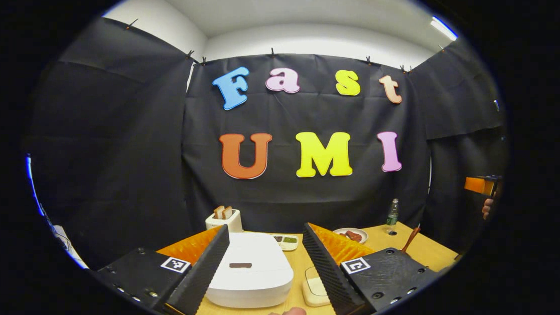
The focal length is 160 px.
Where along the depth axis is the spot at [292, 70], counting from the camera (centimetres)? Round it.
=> 96
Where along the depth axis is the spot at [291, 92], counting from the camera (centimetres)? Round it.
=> 96
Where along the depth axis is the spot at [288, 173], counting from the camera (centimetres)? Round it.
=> 92
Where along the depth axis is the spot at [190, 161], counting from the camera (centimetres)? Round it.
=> 86
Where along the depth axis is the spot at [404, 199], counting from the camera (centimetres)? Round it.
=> 85
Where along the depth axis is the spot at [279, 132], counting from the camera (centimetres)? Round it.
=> 95
